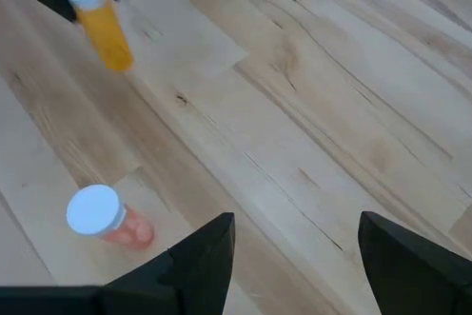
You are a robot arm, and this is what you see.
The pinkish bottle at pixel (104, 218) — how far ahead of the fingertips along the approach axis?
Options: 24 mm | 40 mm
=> 40 mm
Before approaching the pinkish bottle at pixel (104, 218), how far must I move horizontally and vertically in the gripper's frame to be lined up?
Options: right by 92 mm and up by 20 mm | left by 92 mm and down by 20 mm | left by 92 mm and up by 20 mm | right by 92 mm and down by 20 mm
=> left by 92 mm and down by 20 mm
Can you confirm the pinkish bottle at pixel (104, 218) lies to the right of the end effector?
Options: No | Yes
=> No
